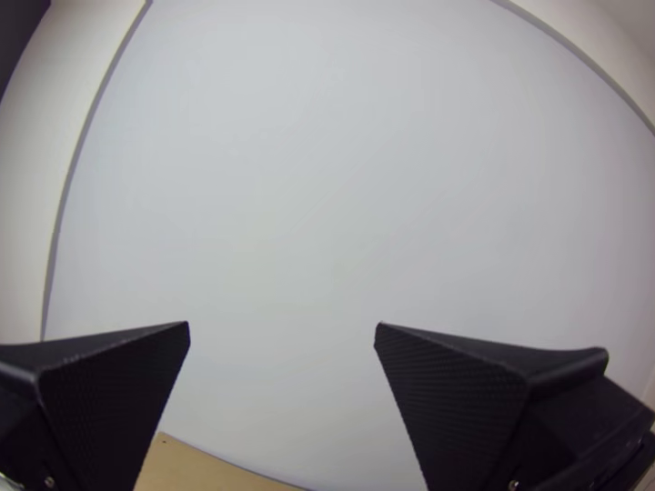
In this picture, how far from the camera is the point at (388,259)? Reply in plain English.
Looks like 533 mm.
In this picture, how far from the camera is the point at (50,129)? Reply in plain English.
Looks like 530 mm.
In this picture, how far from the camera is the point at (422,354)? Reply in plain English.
Looks like 79 mm.
